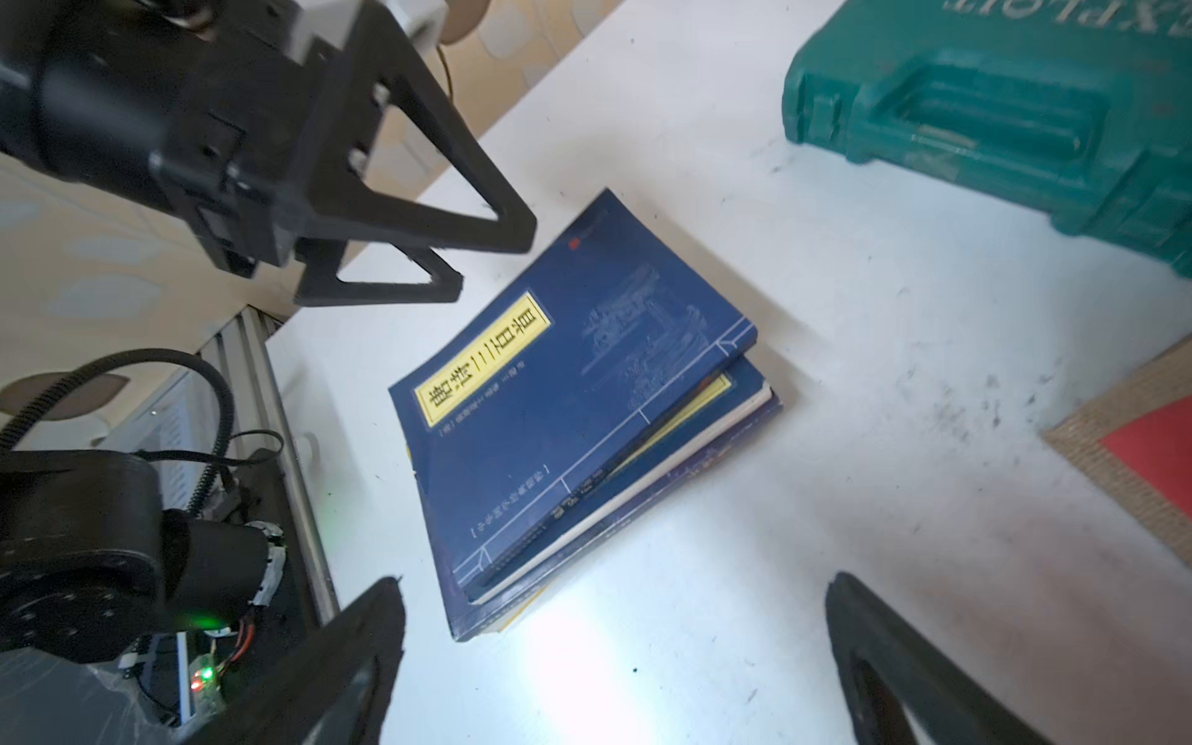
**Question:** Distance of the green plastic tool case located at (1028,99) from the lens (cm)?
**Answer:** Roughly 21.4 centimetres.

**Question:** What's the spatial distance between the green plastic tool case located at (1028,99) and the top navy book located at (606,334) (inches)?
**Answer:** ~9.6 inches

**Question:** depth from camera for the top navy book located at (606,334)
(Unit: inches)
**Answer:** The depth is 9.1 inches.

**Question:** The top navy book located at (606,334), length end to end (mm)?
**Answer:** Probably 189 millimetres.

